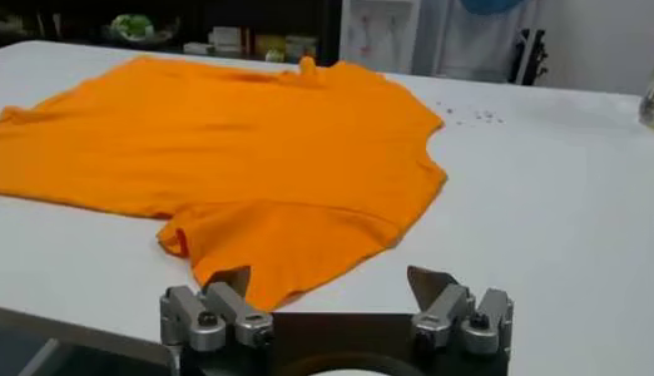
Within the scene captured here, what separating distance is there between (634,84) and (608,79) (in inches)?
4.37

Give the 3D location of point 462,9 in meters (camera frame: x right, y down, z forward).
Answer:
(0.612, -0.805, 1.848)

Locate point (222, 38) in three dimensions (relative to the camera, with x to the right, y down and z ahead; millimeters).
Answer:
(-515, -734, 1972)

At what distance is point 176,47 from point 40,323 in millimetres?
1986

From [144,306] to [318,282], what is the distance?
0.12 meters

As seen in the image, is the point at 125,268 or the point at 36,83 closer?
the point at 125,268

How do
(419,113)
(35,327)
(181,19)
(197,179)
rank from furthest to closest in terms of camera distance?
(181,19) > (419,113) > (197,179) > (35,327)

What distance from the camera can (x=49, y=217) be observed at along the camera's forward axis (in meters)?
0.35

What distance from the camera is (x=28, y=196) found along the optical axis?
377 millimetres

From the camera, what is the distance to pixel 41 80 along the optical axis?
636 millimetres

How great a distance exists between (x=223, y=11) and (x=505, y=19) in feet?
4.39

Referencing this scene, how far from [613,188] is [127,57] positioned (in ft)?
2.61

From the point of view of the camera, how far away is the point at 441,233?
36.6 cm

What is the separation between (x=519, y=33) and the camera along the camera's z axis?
181.5 cm

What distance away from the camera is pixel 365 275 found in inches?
12.51

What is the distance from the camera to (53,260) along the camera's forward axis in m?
0.31

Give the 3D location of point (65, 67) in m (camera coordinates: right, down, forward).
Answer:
(-0.466, -0.215, 0.702)

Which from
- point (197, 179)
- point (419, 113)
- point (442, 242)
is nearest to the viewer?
point (442, 242)

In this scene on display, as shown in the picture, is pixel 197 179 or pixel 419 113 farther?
pixel 419 113

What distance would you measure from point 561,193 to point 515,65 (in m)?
1.63

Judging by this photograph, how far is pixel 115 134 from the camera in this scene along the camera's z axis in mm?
490

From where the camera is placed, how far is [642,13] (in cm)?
173.7

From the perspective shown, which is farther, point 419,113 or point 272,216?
point 419,113
